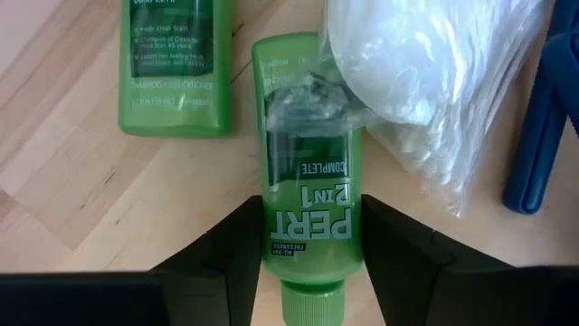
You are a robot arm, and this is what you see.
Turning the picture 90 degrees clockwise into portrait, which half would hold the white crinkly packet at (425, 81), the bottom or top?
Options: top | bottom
bottom
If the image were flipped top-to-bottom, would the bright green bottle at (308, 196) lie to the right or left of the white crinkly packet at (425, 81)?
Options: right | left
left
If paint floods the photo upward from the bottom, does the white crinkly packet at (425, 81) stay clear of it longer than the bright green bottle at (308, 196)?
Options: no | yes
yes
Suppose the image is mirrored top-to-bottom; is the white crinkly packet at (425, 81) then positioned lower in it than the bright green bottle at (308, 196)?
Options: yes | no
yes
